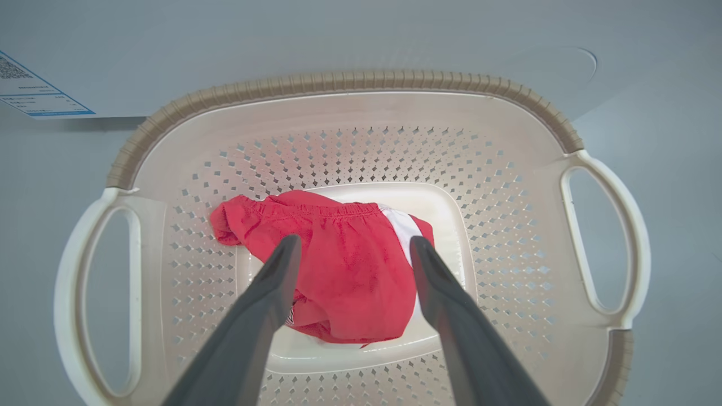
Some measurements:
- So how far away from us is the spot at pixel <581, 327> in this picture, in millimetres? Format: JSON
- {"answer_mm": 150}
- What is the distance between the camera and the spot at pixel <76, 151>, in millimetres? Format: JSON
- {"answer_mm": 260}
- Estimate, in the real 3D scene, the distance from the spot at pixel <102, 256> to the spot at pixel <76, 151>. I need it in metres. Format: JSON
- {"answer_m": 0.110}
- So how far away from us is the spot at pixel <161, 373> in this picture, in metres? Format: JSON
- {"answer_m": 0.148}
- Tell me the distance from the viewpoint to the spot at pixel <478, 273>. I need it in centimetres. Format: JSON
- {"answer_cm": 23.4}
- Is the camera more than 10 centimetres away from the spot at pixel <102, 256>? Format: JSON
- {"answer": true}
